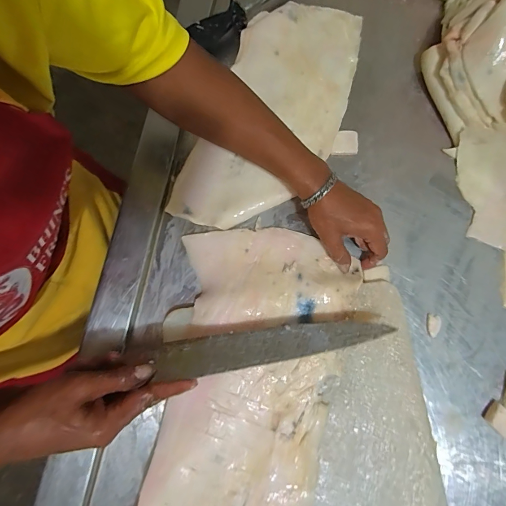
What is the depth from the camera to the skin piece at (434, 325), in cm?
44.4
